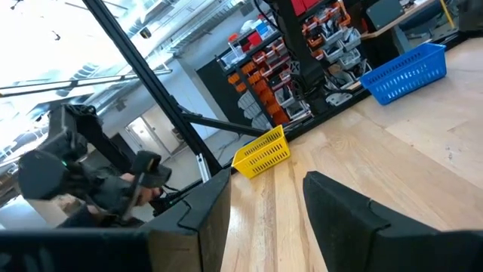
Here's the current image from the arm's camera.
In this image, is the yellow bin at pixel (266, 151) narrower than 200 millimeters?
Yes.
